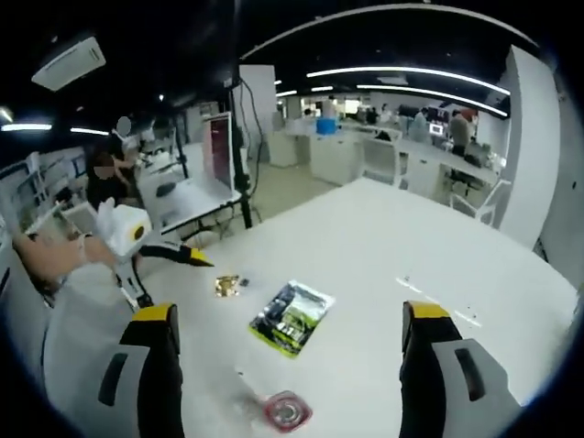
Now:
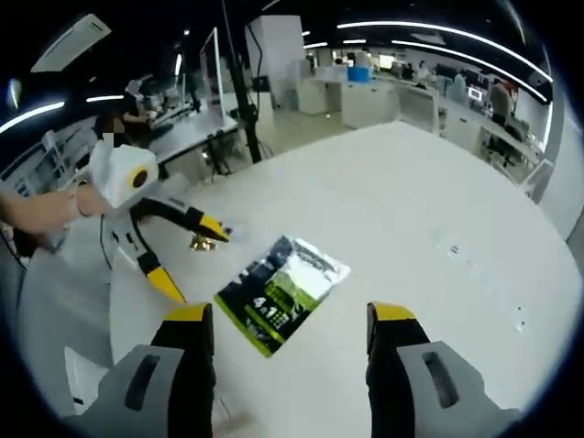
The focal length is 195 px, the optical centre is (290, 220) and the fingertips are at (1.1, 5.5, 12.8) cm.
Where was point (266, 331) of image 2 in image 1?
[289, 343]
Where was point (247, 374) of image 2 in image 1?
[282, 372]
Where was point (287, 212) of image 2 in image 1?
[287, 265]
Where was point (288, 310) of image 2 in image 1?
[300, 328]
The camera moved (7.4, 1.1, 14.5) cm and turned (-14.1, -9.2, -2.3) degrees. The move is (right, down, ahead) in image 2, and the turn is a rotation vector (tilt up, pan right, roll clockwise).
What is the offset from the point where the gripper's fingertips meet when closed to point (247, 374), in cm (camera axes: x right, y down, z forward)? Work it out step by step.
Match in image 1: (282, 372)
Lens distortion: too large to triangulate
Depth ≈ 16.9 cm
Right of the camera ≈ -4.9 cm
Down from the camera ≈ 17.8 cm
From the fingertips = (right, down, depth) − fingertips = (-4.9, 17.8, 16.9) − (1.1, 5.5, 12.8) = (-6.0, 12.3, 4.1) cm
Between the fingers? no
